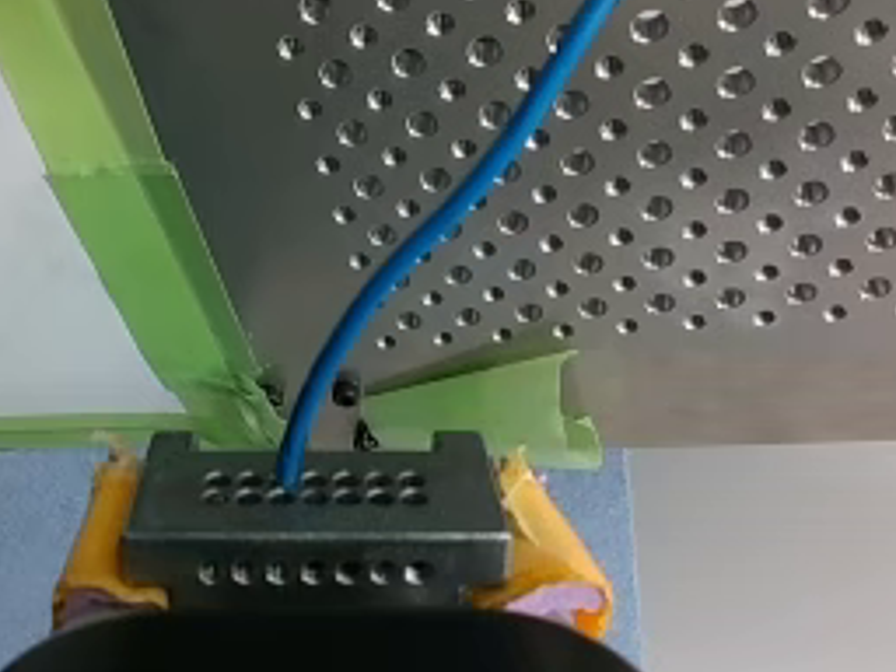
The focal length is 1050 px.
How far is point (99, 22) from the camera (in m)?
0.29
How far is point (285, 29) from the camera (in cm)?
28.0
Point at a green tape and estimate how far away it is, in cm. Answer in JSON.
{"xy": [498, 400], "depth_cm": 37.5}
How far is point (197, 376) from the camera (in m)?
0.41
